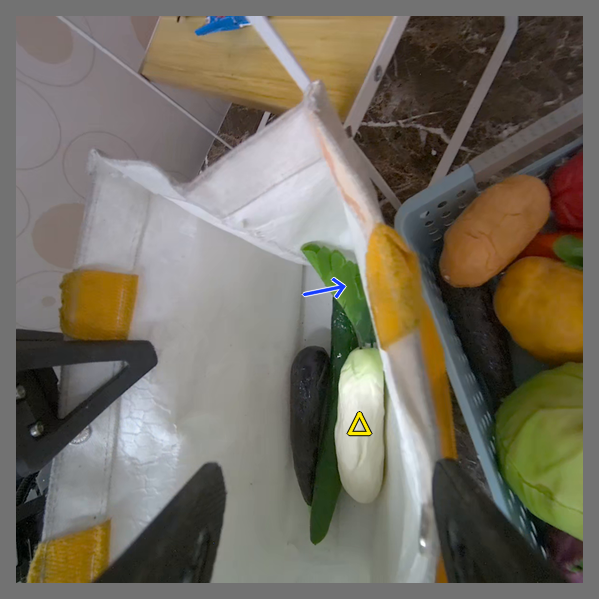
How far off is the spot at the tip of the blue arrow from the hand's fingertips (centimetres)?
17.2 centimetres
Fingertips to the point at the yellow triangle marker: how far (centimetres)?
18.1 centimetres
